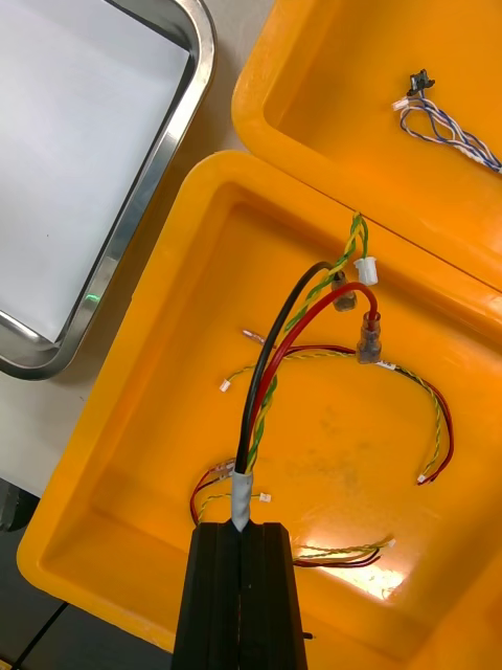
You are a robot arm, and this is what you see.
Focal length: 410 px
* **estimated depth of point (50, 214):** 27.8 centimeters
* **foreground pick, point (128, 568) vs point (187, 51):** Point (187, 51)
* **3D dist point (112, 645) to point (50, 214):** 132.5 centimeters
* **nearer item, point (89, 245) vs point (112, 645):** Point (89, 245)
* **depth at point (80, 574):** 28.4 centimeters
